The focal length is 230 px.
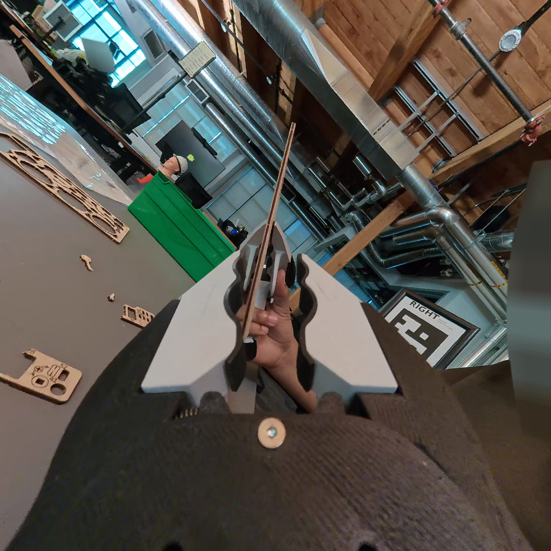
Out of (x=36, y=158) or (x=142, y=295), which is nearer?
(x=142, y=295)

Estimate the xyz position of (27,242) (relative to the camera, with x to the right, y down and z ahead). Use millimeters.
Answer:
(-197, -26, 184)

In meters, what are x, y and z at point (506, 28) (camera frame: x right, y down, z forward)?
(1.762, -1.882, 1.764)

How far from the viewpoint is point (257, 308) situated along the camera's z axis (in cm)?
27.6

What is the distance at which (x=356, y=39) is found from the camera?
107.07 inches

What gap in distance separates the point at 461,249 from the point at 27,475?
3032mm

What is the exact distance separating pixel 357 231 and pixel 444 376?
409.6 centimetres

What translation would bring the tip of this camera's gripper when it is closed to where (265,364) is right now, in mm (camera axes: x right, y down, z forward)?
(-14, 132, 154)

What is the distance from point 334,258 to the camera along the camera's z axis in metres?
2.957

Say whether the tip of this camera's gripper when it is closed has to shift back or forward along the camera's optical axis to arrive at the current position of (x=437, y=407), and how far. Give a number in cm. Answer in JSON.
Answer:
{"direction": "back", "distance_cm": 9.4}

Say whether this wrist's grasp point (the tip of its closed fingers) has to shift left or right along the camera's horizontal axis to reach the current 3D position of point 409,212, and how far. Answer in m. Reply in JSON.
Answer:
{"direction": "right", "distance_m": 1.924}

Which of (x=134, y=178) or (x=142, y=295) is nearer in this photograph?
(x=142, y=295)

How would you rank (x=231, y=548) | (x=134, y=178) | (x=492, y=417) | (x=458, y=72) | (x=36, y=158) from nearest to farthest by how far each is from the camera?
(x=231, y=548) < (x=492, y=417) < (x=36, y=158) < (x=458, y=72) < (x=134, y=178)

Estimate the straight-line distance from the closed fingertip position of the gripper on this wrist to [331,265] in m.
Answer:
2.888

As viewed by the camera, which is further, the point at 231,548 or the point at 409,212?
the point at 409,212

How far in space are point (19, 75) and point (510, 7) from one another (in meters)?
3.625

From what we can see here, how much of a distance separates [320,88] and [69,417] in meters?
3.212

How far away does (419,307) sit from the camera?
2.631 ft

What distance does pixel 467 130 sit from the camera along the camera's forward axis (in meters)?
2.482

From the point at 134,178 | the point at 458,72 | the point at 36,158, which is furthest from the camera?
the point at 134,178

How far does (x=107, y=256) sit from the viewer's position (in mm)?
270

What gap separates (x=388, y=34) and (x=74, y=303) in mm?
3659

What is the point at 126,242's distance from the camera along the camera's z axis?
1.138 ft

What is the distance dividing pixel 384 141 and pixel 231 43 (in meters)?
4.366

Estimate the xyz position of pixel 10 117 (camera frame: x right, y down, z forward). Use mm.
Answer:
(-384, -228, 335)

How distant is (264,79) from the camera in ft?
14.608

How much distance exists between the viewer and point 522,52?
1.787m
